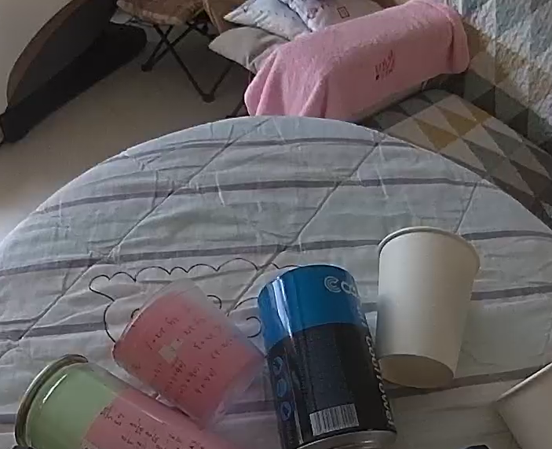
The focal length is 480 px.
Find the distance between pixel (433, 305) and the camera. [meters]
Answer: Around 0.283 m.
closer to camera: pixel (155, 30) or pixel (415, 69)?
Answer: Pixel (415, 69).
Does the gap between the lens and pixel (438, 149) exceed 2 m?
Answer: Nope.
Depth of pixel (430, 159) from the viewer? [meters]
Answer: Around 0.468 m.
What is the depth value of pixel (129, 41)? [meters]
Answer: Around 1.945 m.
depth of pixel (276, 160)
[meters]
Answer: Around 0.442 m.
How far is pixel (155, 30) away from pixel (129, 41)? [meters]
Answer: Around 0.171 m.
